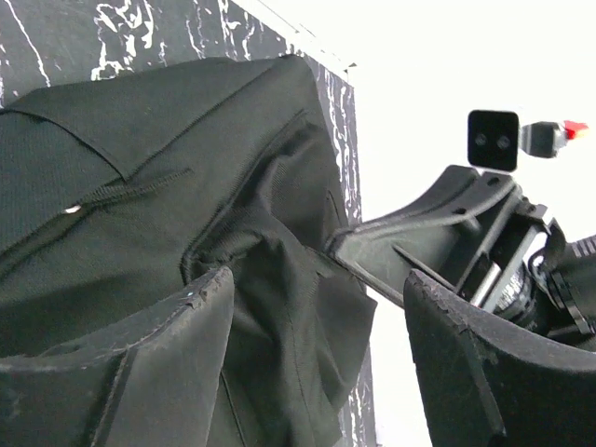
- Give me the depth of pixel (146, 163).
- Roughly 7.4 inches from the viewpoint.
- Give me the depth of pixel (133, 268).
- Roughly 7.3 inches from the viewpoint.
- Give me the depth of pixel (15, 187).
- Roughly 5.6 inches from the viewpoint.
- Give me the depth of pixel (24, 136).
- Roughly 6.1 inches from the viewpoint.
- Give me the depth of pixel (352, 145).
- Roughly 28.3 inches from the viewpoint.
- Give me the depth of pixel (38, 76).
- Roughly 9.2 inches from the viewpoint.
